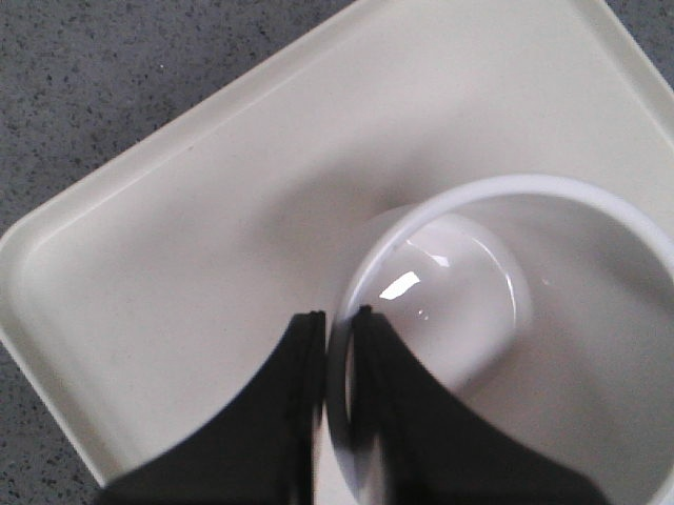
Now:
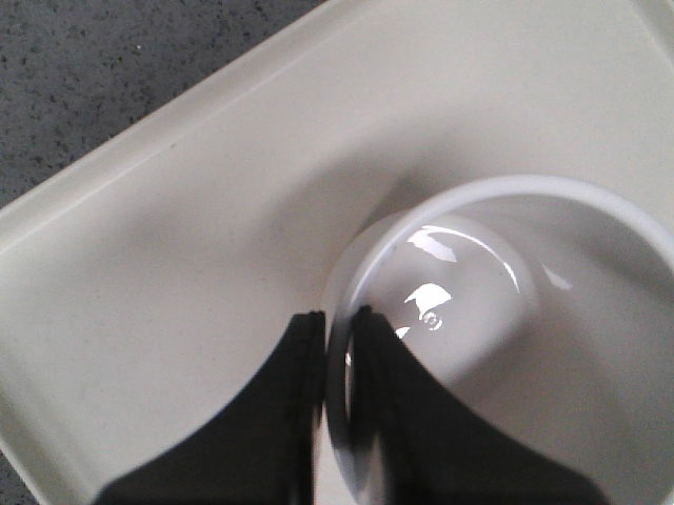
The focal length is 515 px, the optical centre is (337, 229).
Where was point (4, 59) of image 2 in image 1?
[50, 77]
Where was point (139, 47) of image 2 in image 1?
[162, 66]
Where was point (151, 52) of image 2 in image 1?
[172, 70]
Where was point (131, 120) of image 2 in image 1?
[155, 127]
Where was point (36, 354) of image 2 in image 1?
[75, 325]
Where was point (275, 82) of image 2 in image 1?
[277, 93]
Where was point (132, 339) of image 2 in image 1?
[156, 312]
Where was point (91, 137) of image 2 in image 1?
[121, 141]
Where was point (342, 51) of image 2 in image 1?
[334, 66]
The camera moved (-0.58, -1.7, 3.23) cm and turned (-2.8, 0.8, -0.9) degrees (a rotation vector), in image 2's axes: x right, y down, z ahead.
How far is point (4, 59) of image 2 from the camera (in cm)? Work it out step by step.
Match in image 1: (50, 77)
Lens distortion: small
With the camera's turn undone = (50, 77) rotated by (2.8, -0.8, 0.9) degrees = (38, 43)
Shift in x = 38 - 4 = 34 px
Pixels from centre = 38 - 337 = -299 px
Depth = (focal length * move right - pixels from centre * move ahead) / shift = (515 * (-0.58) - (-299) * 3.23) / 34 = (-298.7 - (-965.77)) / 34 = 667.07 / 34 = 19.6 cm
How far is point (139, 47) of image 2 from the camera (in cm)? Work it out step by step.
Match in image 1: (162, 66)
Lens distortion: small
With the camera's turn undone = (162, 66) rotated by (2.8, -0.8, 0.9) degrees = (154, 34)
Shift in x = 154 - 139 = 15 px
Pixels from centre = 154 - 337 = -183 px
Depth = (focal length * move right - pixels from centre * move ahead) / shift = (515 * (-0.58) - (-183) * 3.23) / 15 = (-298.7 - (-591.09)) / 15 = 292.39 / 15 = 19.5 cm
